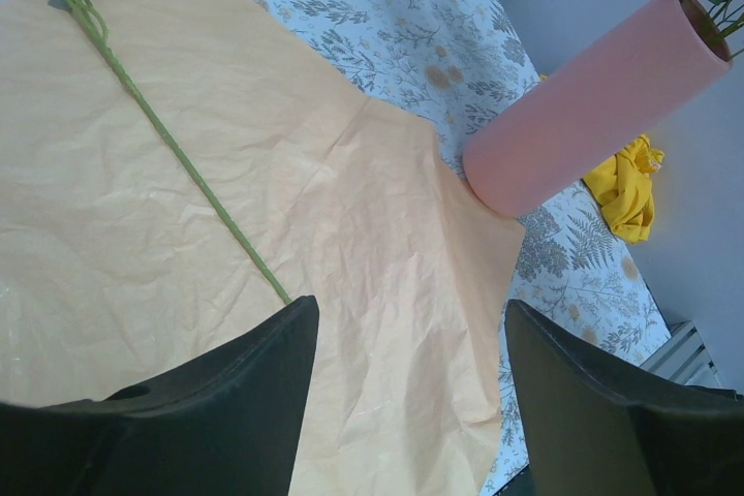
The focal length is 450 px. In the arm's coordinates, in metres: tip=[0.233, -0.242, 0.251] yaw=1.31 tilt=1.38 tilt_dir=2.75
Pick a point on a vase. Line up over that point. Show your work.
Vase: at (654, 62)
Where the gripper would land: (246, 399)
Error right in the picture: about 0.238 m
Error up in the picture: about 0.266 m
Picture right, in the arm's axes = (cos(yaw), sin(yaw)) = (cos(1.31), sin(1.31)) = (0.258, 0.966)
Picture up, in the arm's axes = (-sin(yaw), cos(yaw)) = (-0.966, 0.258)
Move = error right * picture right + error up * picture up = 0.238 * (0.258, 0.966) + 0.266 * (-0.966, 0.258) = (-0.196, 0.299) m
New position = tip + move = (0.233, -0.242) + (-0.196, 0.299) = (0.037, 0.057) m
Length of the move = sqrt((-0.196)^2 + 0.299^2) = 0.358 m
Lined up already (within 0.02 m)? 0.358 >= 0.02, so no
